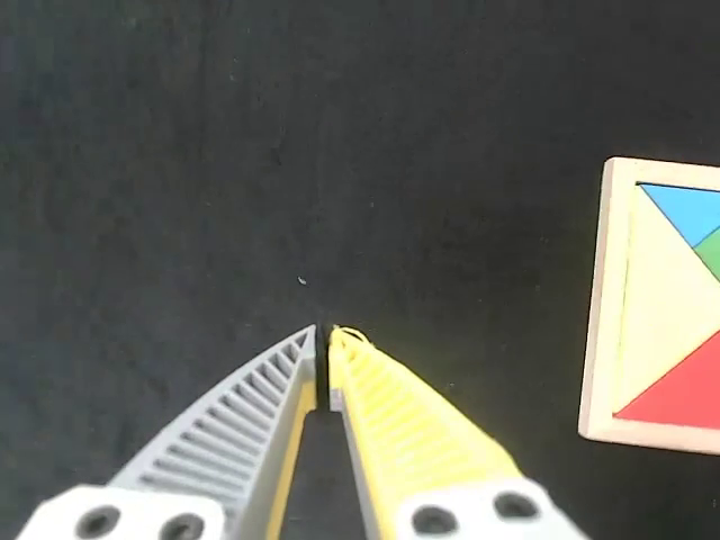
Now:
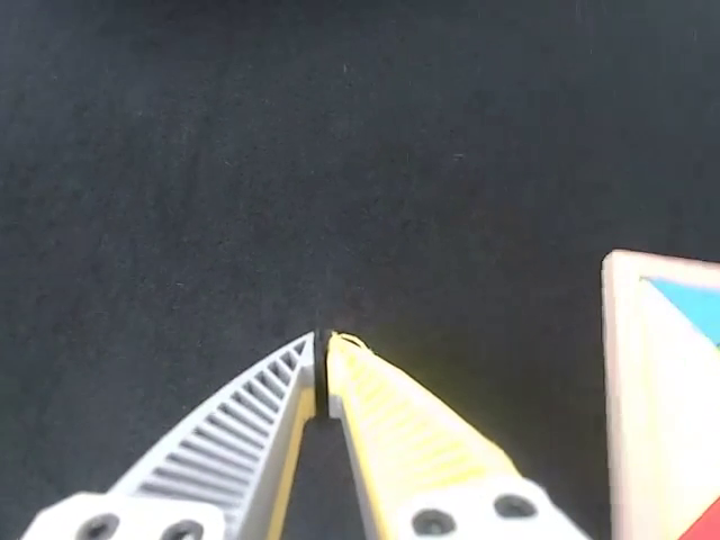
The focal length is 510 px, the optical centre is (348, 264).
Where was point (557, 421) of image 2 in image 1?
[541, 315]
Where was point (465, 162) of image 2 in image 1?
[475, 61]
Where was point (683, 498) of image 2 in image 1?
[639, 375]
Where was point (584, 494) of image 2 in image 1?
[557, 371]
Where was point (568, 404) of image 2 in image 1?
[553, 301]
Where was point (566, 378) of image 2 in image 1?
[553, 279]
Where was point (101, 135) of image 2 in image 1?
[105, 53]
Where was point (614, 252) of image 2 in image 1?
[612, 159]
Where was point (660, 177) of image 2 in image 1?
[676, 68]
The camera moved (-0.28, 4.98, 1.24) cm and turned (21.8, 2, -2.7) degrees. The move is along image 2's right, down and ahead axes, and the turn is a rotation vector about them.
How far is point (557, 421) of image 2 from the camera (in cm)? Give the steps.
Same point in image 1: (541, 315)
Lens distortion: small
Without the rotation = (541, 315) rotated by (-21.8, -2, 2.7) degrees = (535, 538)
Disparity in y = 538 - 421 = 117 px
Pixels from centre = 538 - 264 = 274 px
Depth = (focal length * move down - pixels from centre * move ahead) / disparity = (510 * 4.98 - 274 * 1.24) / 117 = (2539.8 - 339.76) / 117 = 2200.04 / 117 = 18.8 cm
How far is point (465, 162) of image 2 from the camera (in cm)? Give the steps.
Same point in image 1: (475, 61)
Lens distortion: small
Without the rotation = (475, 61) rotated by (-21.8, -2, 2.7) degrees = (452, 271)
Disparity in y = 271 - 162 = 109 px
Pixels from centre = 271 - 264 = 7 px
Depth = (focal length * move down - pixels from centre * move ahead) / disparity = (510 * 4.98 - 7 * 1.24) / 109 = (2539.8 - 8.68) / 109 = 2531.12 / 109 = 23.2 cm
